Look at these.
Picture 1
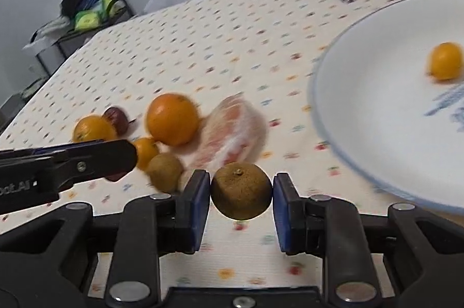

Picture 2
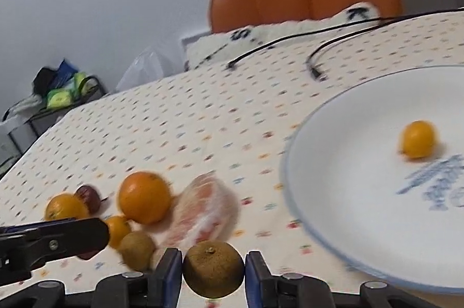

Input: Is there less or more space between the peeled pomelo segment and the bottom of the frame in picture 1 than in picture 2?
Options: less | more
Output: more
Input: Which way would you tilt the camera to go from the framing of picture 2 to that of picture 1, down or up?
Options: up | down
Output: down
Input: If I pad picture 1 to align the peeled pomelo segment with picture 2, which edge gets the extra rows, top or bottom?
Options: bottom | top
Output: top
